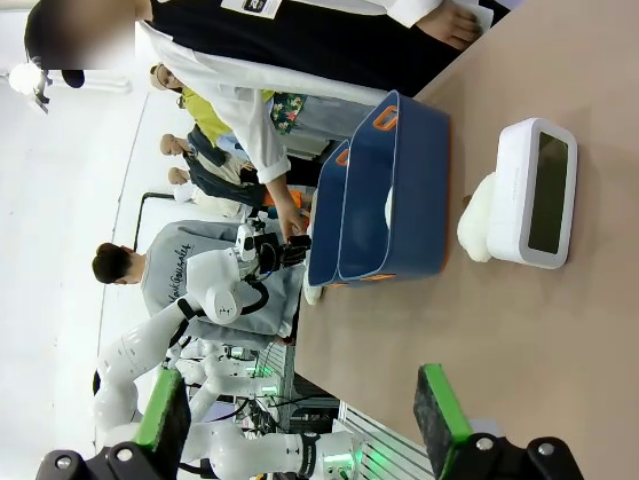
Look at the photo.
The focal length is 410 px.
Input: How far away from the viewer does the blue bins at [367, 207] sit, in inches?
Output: 29.1
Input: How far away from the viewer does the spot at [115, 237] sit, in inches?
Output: 184.9
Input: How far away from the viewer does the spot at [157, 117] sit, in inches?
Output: 199.6
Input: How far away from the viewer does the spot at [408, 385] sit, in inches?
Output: 23.6
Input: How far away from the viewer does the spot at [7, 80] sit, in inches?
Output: 171.3
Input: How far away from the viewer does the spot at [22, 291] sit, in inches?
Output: 164.0
